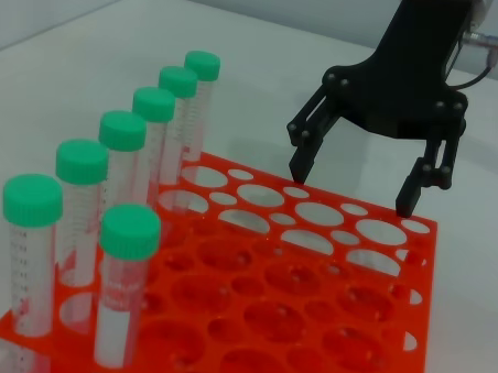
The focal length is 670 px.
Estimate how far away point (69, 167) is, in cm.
26.1
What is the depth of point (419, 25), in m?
0.433
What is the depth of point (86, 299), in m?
0.295
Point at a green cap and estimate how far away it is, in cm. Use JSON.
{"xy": [32, 197], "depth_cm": 23.2}
